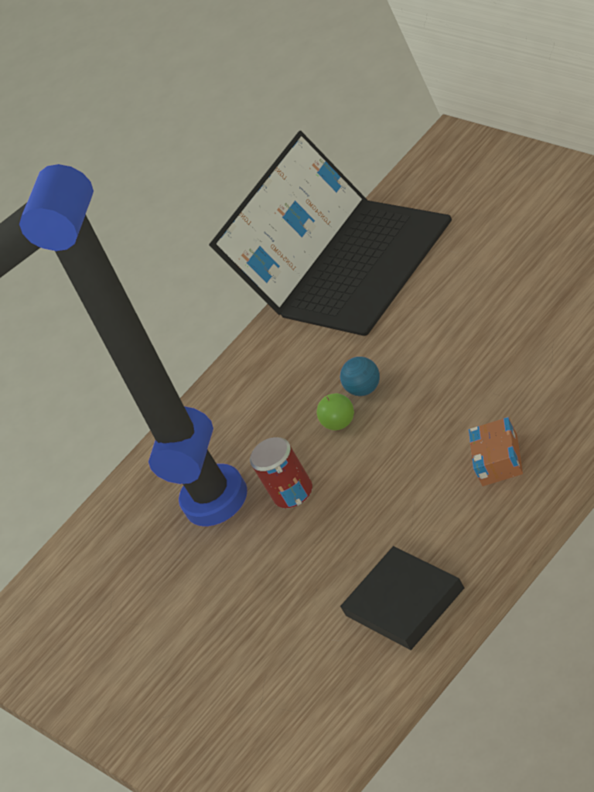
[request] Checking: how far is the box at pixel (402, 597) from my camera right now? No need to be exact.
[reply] Roughly 3.6 m.
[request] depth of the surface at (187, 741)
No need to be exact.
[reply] Depth: 3.6 m.
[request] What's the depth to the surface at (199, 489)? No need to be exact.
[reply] Looks like 3.9 m.
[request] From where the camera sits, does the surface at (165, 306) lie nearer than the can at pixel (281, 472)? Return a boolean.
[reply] false
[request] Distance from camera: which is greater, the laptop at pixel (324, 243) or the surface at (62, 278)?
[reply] The more distant is the surface at (62, 278).
